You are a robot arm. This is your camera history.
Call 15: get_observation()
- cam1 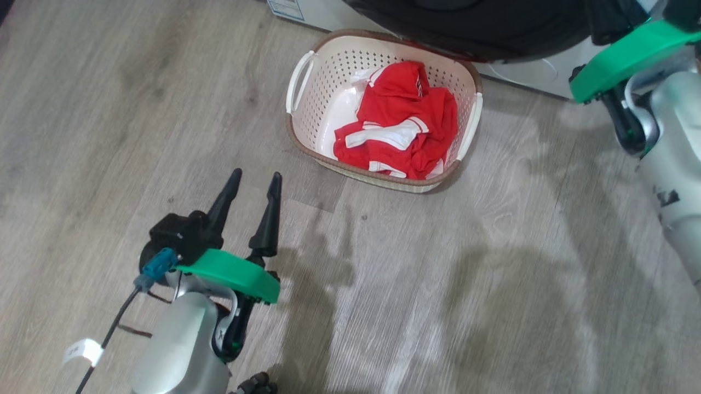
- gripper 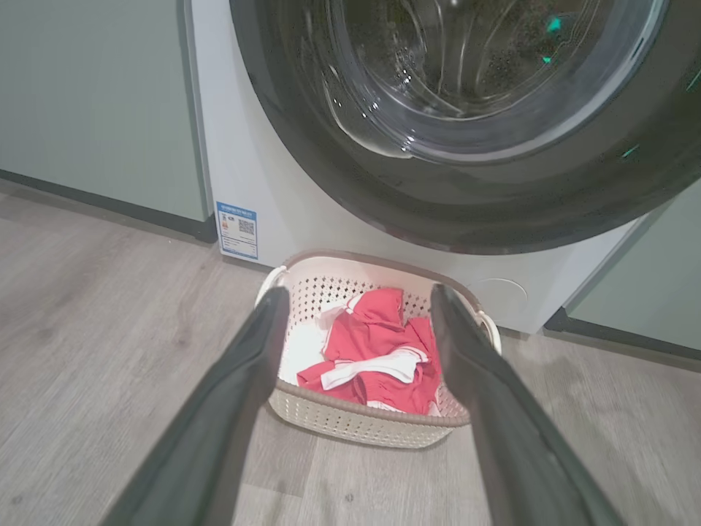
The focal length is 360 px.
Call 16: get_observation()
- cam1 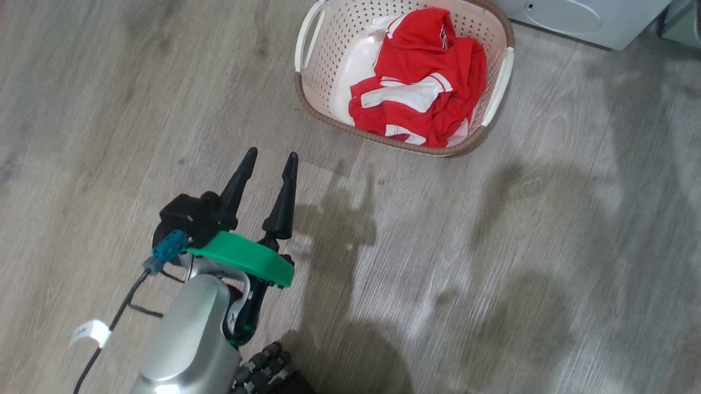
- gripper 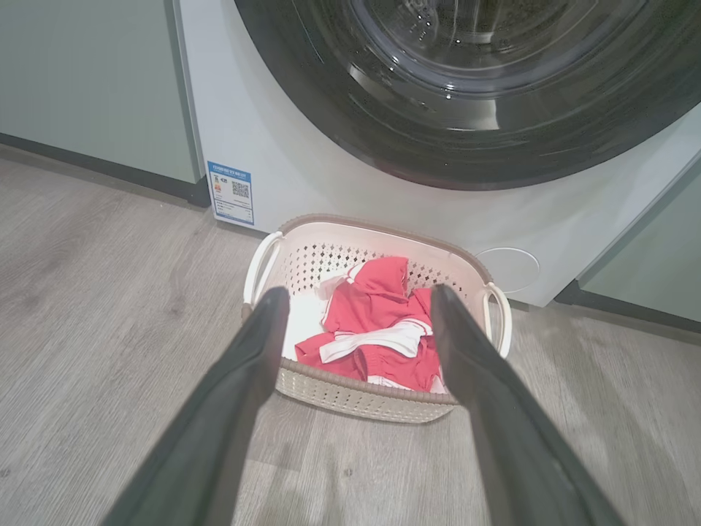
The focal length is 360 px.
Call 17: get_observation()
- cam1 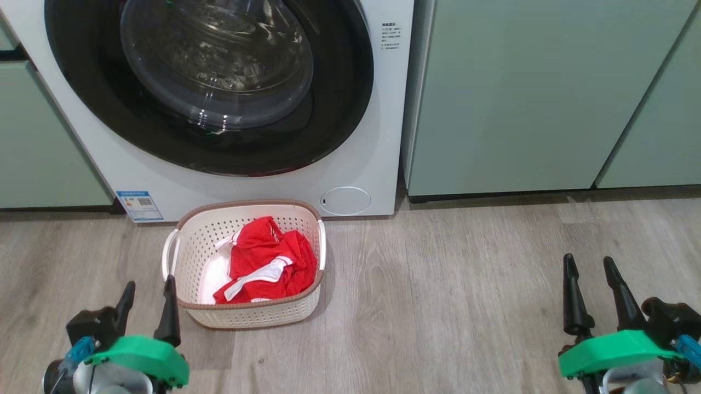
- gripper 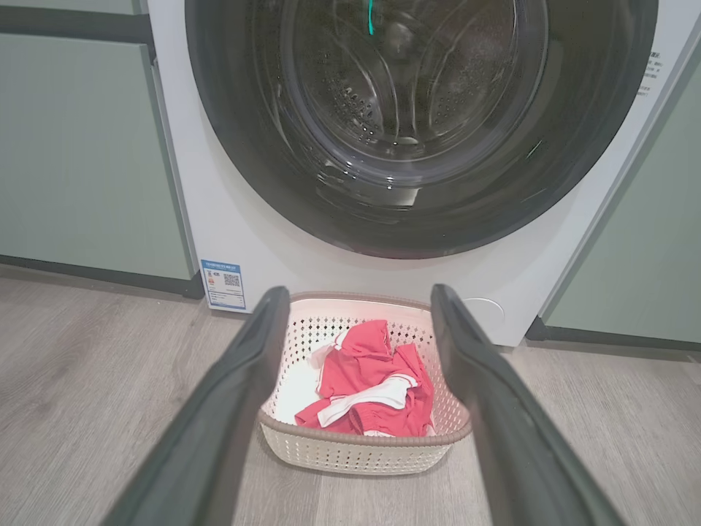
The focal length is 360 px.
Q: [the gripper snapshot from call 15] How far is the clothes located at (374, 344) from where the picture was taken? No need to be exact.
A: 0.55m.
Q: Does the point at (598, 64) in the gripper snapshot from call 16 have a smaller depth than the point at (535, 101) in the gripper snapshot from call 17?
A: Yes.
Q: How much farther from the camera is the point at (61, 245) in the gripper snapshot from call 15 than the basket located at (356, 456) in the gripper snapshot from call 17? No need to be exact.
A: 0.27m.
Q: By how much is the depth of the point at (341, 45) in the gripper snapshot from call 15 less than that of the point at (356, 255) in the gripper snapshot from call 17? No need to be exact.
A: 0.17m.
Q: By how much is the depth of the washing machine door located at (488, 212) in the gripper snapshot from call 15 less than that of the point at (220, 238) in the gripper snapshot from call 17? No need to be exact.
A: 0.16m.
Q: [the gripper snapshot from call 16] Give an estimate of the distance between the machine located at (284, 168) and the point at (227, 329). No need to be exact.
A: 0.26m.
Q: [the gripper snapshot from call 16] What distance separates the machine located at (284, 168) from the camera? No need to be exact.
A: 0.55m.
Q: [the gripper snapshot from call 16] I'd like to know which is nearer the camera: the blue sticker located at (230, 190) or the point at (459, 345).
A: The point at (459, 345).
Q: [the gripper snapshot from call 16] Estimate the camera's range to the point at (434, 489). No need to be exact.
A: 0.44m.
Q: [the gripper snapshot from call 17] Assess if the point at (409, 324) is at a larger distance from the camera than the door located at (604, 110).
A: Yes.
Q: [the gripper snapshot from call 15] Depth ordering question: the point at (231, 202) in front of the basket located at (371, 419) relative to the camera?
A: No.
